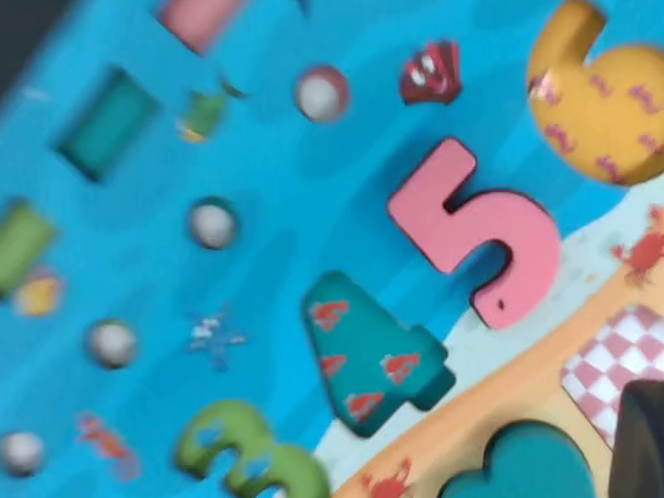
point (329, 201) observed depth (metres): 0.179
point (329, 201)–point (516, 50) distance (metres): 0.048
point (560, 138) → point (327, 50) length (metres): 0.049
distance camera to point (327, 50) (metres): 0.171
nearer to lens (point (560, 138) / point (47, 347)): point (560, 138)
